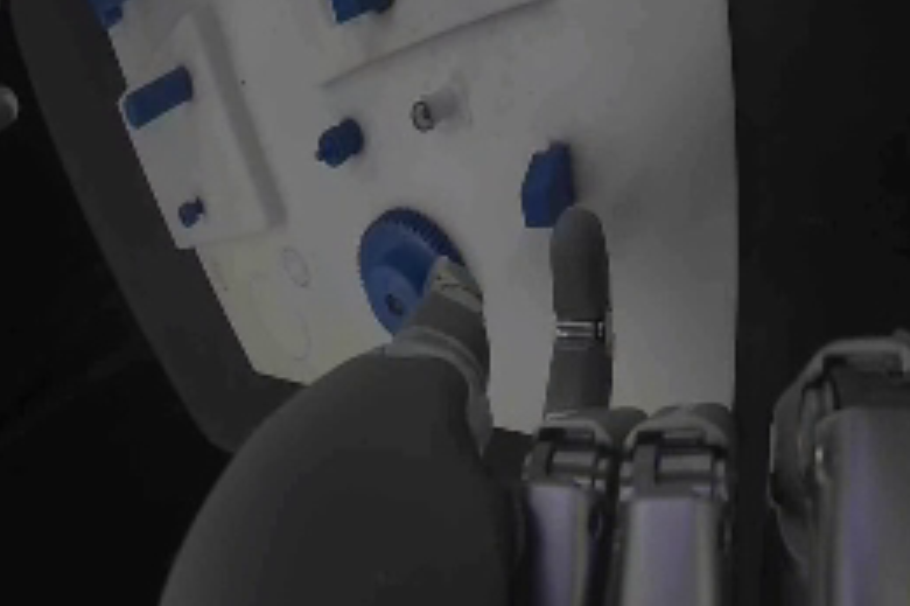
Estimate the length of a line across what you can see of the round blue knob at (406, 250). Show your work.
Actual span ≈ 4.3 cm
Edges: (367, 295), (433, 222)
Apparent span = sqrt((433 - 367)^2 + (295 - 222)^2) = 98 px
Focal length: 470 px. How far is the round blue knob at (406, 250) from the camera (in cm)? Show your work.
Depth = focal length * actual span / apparent span = 470 * 4.3 / 98 = 20.6 cm
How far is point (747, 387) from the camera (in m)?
0.18
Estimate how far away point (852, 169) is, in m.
0.12
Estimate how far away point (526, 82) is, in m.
0.15
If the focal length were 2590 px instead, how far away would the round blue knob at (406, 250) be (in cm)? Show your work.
Depth = focal length * actual span / apparent span = 2590 * 4.3 / 98 = 113.6 cm
